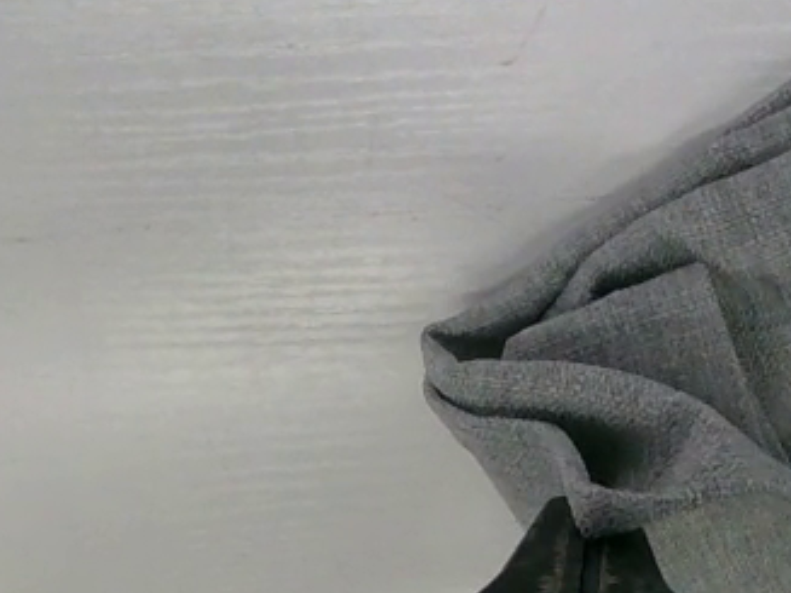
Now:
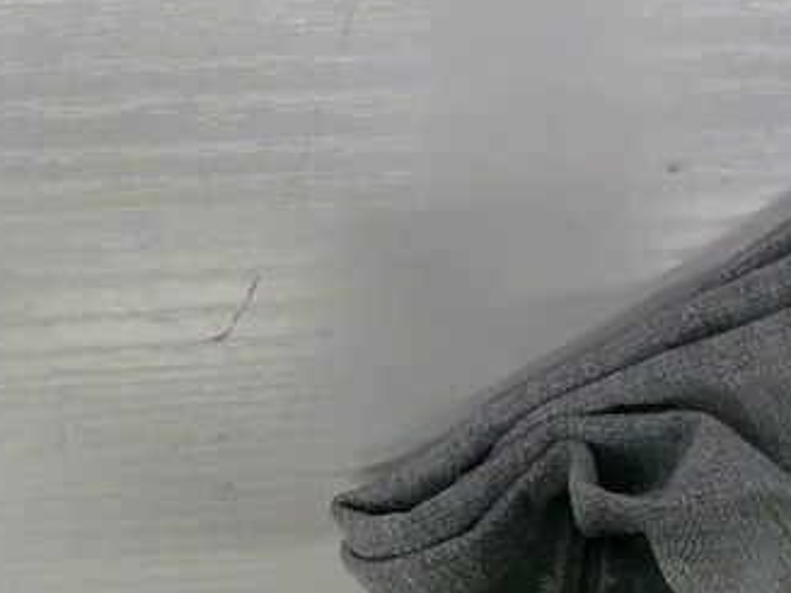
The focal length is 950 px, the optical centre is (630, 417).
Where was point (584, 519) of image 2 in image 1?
on the gripper
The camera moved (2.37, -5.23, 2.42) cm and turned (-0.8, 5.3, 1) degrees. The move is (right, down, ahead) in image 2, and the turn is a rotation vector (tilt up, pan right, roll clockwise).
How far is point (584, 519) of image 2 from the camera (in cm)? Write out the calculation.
In image 1: it moves with the camera, so can't triangulate
Depth ≈ 13.1 cm
